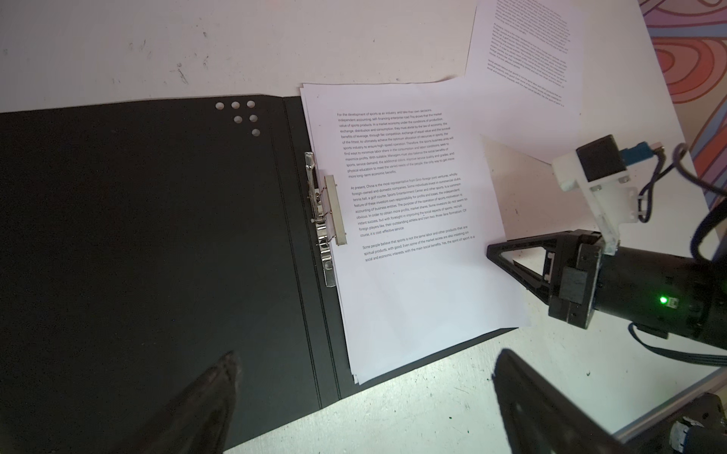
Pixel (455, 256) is 0 millimetres above the work surface.
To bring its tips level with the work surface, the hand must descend 179 millimetres.
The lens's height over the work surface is 277 millimetres.
